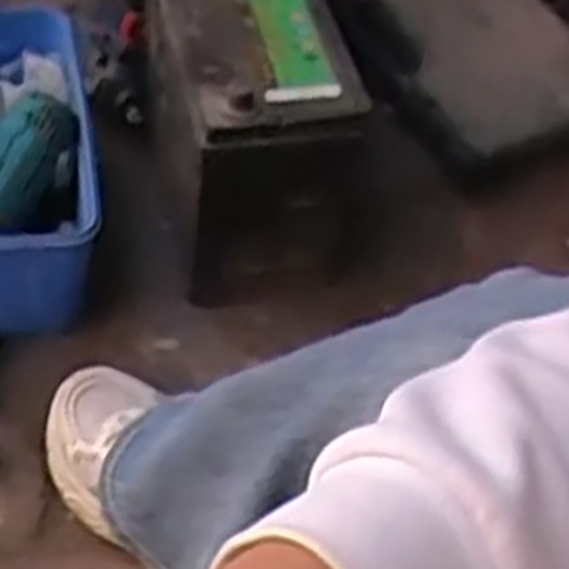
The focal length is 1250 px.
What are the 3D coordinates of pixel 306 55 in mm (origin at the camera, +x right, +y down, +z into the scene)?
(15, -159, 871)

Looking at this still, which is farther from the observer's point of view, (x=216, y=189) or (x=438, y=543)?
(x=216, y=189)

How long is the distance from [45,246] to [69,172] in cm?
9.5

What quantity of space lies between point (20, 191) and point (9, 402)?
159mm

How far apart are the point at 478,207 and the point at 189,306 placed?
30.5 cm

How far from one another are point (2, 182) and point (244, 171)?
7.26 inches

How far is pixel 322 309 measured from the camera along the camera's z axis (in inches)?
39.96

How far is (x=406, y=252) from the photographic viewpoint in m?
1.060

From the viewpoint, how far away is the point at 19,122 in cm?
89.5

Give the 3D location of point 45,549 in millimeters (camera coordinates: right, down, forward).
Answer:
(-162, 181, 841)

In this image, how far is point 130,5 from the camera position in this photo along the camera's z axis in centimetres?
97.9

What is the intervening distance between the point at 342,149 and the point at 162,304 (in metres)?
0.177

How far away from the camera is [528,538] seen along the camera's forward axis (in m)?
0.294

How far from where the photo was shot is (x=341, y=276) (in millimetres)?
1008

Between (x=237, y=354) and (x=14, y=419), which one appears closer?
(x=14, y=419)

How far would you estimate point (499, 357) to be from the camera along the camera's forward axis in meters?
0.331

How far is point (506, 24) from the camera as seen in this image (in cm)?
112.3

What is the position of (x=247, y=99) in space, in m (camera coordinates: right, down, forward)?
(-0.025, -0.124, 0.838)

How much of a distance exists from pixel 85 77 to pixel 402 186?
0.894 ft

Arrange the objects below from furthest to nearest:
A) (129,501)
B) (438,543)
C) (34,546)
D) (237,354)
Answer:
(237,354), (34,546), (129,501), (438,543)

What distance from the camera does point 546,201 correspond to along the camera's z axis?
118.4 centimetres

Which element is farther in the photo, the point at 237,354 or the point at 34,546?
the point at 237,354

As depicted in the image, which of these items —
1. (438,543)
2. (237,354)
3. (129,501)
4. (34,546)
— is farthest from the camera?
(237,354)
